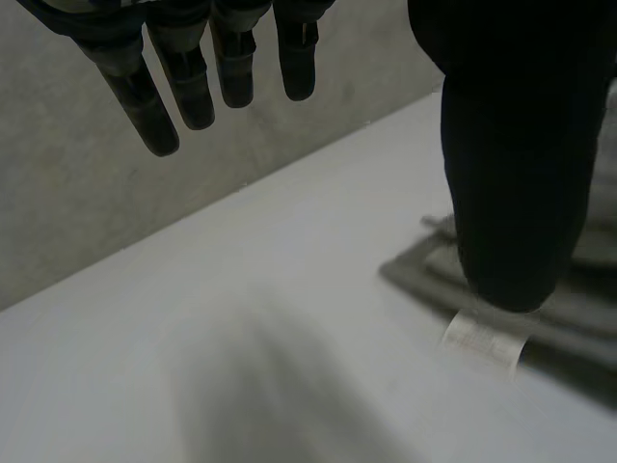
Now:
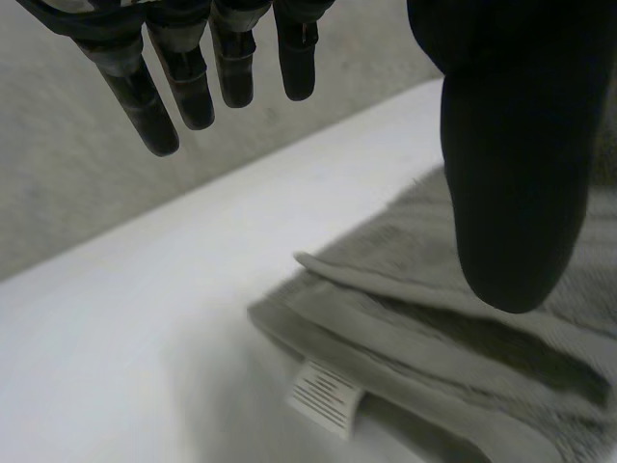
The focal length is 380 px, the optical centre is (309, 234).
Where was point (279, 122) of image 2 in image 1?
[352, 103]
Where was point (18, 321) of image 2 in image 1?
[135, 293]
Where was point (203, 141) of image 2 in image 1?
[283, 123]
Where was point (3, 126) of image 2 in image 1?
[107, 109]
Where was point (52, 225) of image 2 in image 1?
[146, 205]
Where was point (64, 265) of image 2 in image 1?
[160, 243]
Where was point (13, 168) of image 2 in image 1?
[114, 149]
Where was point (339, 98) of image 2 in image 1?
[410, 80]
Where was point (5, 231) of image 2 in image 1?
[105, 210]
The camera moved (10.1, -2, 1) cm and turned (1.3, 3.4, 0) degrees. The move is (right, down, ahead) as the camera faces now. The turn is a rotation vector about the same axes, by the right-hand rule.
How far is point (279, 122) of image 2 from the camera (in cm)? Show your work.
Same point in image 1: (352, 103)
Lens distortion: small
Corrected for the turn = (352, 103) rotated by (-1.3, -3.4, 0) degrees = (329, 113)
Shift in x = 329 - 279 = 50 px
Pixels from centre = 329 - 309 = 20 px
Depth = (focal length × move right - pixels from centre × move ahead) / shift = (380 × 10.1 - 20 × 1) / 50 = (3838 - 20) / 50 = 3818 / 50 = 76.4 cm
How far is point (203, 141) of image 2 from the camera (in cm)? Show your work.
Same point in image 1: (283, 123)
Lens distortion: small
Corrected for the turn = (283, 123) rotated by (-1.3, -3.4, 0) degrees = (260, 132)
Shift in x = 260 - 203 = 57 px
Pixels from centre = 260 - 309 = -49 px
Depth = (focal length × move right - pixels from centre × move ahead) / shift = (380 × 10.1 - (-49) × 1) / 57 = (3838 - (-49)) / 57 = 3887 / 57 = 68.2 cm
